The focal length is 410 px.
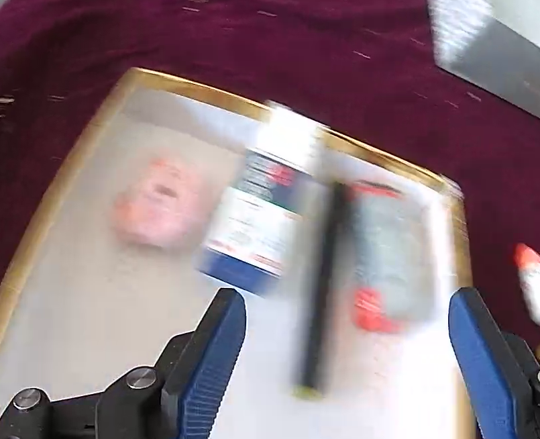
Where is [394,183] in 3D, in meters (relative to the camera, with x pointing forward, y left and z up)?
(0.265, -0.083, 0.024)

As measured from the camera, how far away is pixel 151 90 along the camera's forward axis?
234 millimetres

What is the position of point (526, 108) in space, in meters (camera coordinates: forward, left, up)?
(0.425, -0.314, 0.137)

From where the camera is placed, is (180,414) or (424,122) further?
(424,122)

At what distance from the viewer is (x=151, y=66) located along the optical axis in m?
0.287

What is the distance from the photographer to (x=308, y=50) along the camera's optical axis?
350mm

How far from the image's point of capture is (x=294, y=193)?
0.223m

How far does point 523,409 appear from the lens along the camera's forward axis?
6.2cm

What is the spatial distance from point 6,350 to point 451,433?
24.3 centimetres

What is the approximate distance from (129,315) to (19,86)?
0.576ft

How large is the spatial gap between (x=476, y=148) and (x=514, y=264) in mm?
127

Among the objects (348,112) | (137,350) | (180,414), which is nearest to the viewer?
(180,414)

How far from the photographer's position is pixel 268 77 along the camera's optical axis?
0.318 m

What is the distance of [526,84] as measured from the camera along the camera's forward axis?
0.391 m

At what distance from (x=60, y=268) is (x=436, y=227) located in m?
0.226

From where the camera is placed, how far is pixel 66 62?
26.1 cm

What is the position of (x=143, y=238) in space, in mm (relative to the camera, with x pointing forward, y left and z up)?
(195, 62, -10)

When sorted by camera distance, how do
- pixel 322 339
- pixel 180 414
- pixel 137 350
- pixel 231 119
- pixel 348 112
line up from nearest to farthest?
pixel 180 414 → pixel 137 350 → pixel 322 339 → pixel 231 119 → pixel 348 112

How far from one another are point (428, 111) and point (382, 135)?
0.078m

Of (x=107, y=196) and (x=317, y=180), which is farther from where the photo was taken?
(x=317, y=180)

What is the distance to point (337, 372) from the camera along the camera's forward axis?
0.709 feet

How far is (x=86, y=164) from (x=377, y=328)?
0.633ft

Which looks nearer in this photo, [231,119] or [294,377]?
[294,377]
